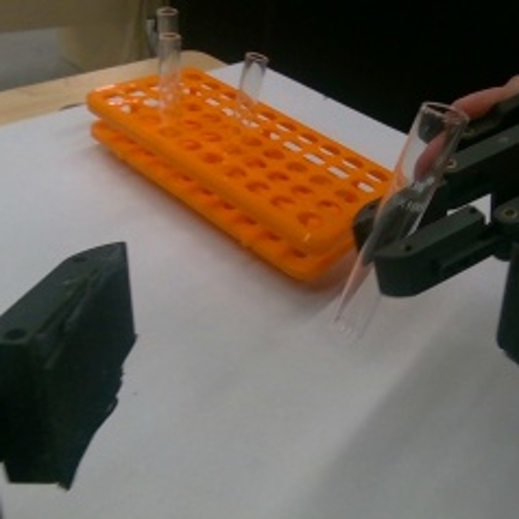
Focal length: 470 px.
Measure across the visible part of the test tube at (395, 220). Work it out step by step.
Actual span ≈ 1.5 cm
Edge pixels: (375, 212), (415, 229)
Span in pixels = √((415 − 375)² + (229 − 212)²) = 43 px
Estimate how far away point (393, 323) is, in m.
0.315
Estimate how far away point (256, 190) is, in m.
0.329
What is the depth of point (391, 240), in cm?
16.2
